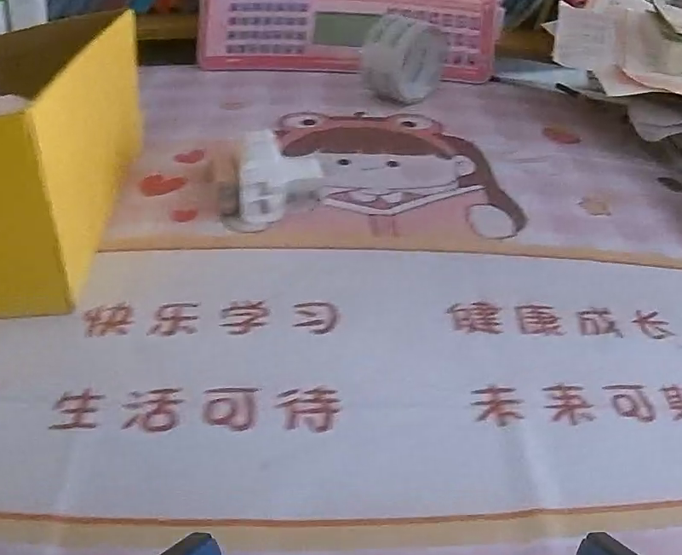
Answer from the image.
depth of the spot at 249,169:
15in
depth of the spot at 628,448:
11in
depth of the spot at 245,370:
12in
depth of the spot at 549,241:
16in
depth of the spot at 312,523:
9in
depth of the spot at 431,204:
17in
